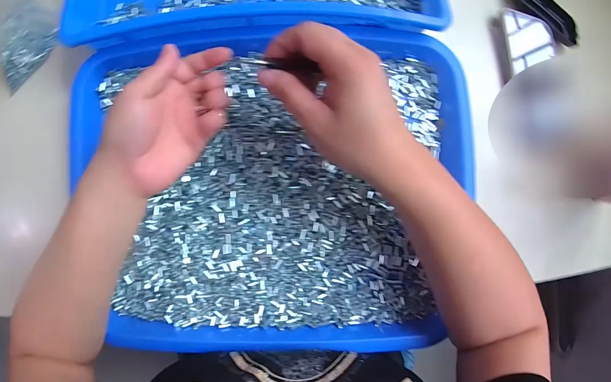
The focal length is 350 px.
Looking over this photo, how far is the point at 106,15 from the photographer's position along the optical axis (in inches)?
11.95

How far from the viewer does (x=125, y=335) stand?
28.8cm

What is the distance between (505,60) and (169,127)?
1.187 feet

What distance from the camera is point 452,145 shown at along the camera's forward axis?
316 millimetres

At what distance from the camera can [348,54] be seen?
0.196 m

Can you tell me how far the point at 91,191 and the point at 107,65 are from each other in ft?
0.495

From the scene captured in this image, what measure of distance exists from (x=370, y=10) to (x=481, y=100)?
16.9 centimetres

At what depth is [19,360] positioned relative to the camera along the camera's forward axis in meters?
0.195

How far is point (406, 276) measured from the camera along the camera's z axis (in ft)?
1.070

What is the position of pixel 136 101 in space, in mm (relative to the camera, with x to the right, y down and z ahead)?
(-113, -66, 215)

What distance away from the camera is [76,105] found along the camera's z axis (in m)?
0.275

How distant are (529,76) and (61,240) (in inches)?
19.29

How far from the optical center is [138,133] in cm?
21.9

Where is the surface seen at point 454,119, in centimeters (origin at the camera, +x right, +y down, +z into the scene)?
(14.5, -7.2, 31.1)

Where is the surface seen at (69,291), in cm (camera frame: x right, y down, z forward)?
(-17.9, 7.3, 21.3)

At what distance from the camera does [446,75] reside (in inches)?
12.16
